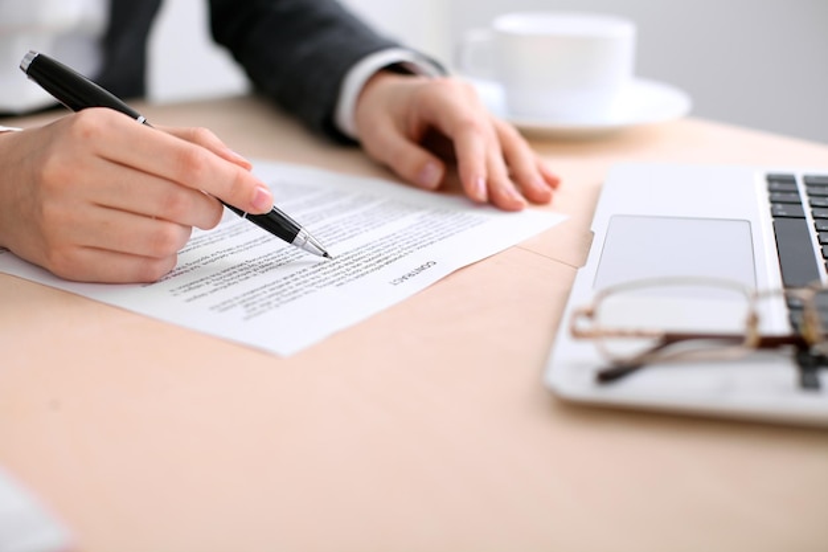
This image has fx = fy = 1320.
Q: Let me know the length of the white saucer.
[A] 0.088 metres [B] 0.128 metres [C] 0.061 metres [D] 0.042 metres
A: [B] 0.128 metres
